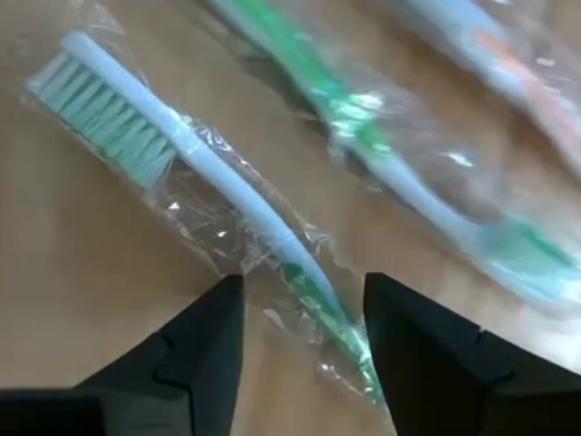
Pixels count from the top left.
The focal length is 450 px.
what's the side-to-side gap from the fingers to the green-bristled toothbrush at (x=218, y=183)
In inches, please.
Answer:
0.9in to the left
